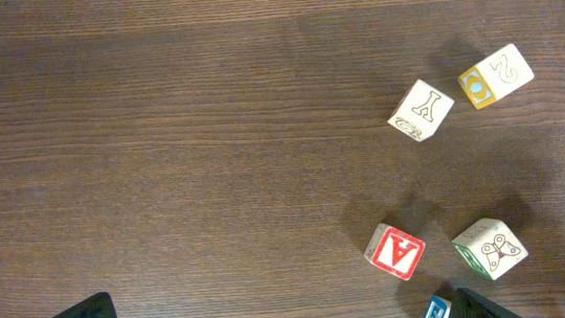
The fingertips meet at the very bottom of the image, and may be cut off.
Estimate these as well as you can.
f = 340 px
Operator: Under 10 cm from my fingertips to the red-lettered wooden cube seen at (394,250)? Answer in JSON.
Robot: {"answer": false}
